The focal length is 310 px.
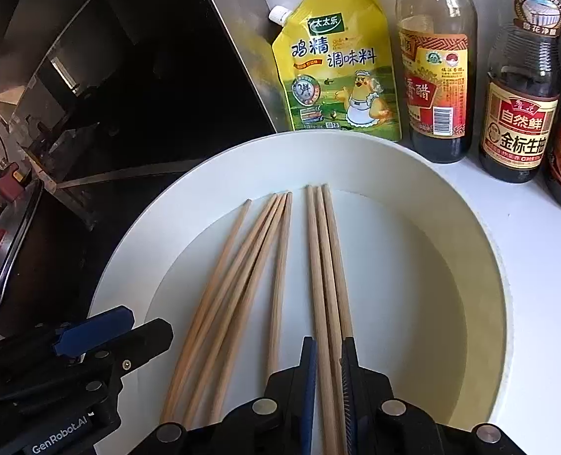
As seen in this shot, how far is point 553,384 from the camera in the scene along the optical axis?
11.9 cm

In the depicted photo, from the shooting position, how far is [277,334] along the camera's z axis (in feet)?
0.64

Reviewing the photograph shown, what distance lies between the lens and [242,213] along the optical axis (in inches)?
10.87

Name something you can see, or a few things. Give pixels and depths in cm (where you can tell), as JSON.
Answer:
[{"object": "lidded pot", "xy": [4, 248]}, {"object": "wide white plate", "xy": [430, 174], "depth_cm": 16.5}, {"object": "yellow seasoning pouch", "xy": [336, 65], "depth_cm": 27.8}]

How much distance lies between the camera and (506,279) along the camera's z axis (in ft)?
0.36

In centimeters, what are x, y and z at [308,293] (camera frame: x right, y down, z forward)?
(1.9, 4.6, 20.7)

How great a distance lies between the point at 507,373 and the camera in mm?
86

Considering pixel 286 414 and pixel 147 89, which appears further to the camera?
pixel 147 89

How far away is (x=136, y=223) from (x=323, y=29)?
9.97 inches

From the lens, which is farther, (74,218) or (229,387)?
(74,218)

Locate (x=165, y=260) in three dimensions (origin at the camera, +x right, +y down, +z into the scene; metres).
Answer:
(-0.110, 0.028, 0.274)

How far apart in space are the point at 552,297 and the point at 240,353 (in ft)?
0.78

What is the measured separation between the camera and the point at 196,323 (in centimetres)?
21.7

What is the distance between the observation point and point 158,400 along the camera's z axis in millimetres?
199

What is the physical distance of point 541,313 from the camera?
15.1cm

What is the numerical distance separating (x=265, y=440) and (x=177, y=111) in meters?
0.37

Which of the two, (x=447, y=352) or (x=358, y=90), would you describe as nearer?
(x=447, y=352)

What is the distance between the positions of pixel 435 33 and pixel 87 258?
1.281 feet
